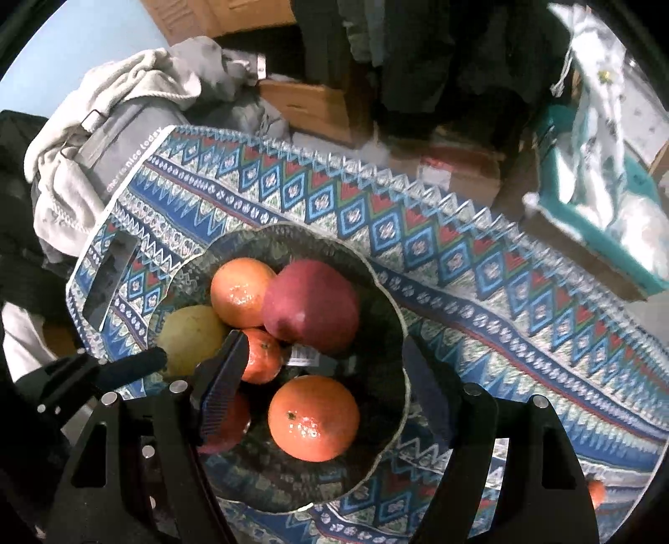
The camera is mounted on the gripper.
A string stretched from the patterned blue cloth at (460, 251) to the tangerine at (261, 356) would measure 7.5 inches.
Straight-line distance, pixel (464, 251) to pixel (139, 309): 15.2 inches.
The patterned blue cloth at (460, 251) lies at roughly 8.2 inches from the camera.
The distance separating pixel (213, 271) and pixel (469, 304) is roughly 9.0 inches.
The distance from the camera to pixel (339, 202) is 10.0 inches.
